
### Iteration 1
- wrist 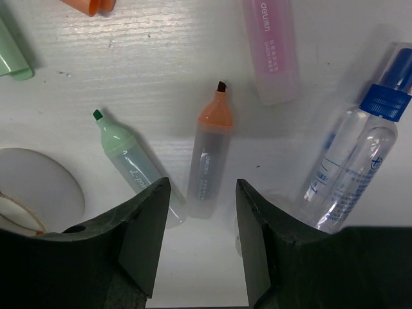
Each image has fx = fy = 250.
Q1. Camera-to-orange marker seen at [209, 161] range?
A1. 184 millimeters

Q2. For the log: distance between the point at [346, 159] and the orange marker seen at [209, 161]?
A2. 92 millimeters

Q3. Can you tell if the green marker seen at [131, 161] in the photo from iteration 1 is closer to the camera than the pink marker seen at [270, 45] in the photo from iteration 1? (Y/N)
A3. N


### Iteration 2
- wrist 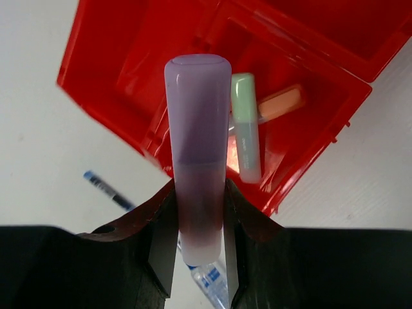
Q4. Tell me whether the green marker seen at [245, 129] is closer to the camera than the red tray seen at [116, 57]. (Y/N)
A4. Y

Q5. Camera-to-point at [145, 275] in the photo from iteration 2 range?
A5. 68 millimeters

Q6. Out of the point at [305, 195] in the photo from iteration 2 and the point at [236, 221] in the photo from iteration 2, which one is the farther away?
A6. the point at [305, 195] in the photo from iteration 2

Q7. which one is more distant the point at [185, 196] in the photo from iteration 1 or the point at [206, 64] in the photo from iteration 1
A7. the point at [185, 196] in the photo from iteration 1

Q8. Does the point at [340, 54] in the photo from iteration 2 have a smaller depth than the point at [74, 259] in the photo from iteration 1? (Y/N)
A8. N

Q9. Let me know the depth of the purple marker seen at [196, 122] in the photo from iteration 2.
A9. 97 millimeters

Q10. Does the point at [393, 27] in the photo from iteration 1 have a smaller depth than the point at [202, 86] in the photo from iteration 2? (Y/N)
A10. N

